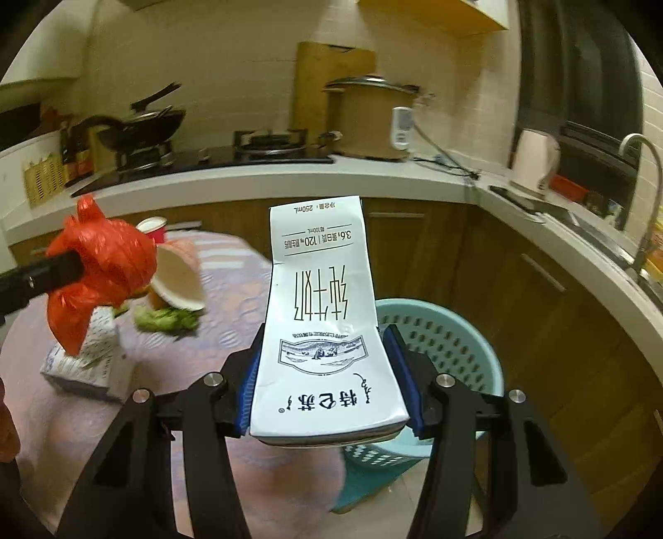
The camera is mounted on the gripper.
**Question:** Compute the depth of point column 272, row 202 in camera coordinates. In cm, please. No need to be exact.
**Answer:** approx. 49 cm

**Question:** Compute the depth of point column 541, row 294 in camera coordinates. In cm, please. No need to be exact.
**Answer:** approx. 41 cm

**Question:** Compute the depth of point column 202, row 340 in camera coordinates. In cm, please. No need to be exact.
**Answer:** approx. 26 cm

